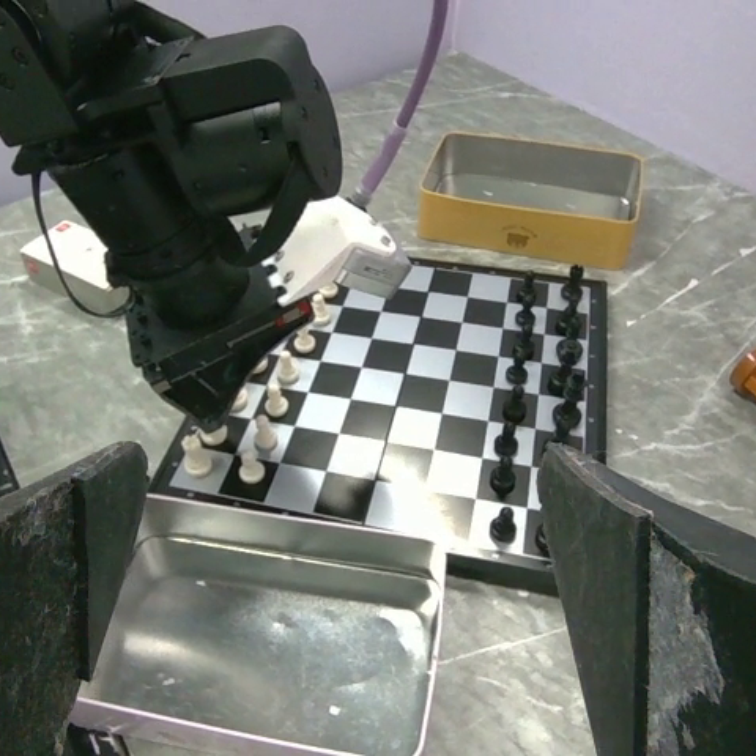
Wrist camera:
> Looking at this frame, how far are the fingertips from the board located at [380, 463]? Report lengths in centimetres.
29.8 centimetres
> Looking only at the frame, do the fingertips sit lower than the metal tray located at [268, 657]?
no
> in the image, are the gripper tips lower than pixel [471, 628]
no
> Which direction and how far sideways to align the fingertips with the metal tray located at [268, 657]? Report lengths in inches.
1.9 inches to the left
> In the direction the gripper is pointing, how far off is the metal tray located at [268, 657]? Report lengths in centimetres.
4.0 centimetres
